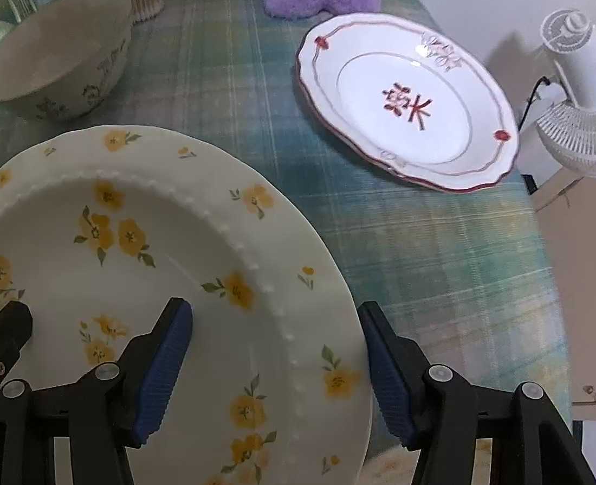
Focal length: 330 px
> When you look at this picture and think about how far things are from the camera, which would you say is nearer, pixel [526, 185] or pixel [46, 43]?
pixel [46, 43]
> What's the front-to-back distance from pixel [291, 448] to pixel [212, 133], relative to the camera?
about 118 millimetres
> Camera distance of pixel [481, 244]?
about 207 millimetres
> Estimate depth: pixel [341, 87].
about 228 millimetres
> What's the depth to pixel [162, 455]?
about 110 millimetres
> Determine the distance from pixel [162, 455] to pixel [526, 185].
about 1401 millimetres
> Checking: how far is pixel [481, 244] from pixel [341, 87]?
about 151 millimetres
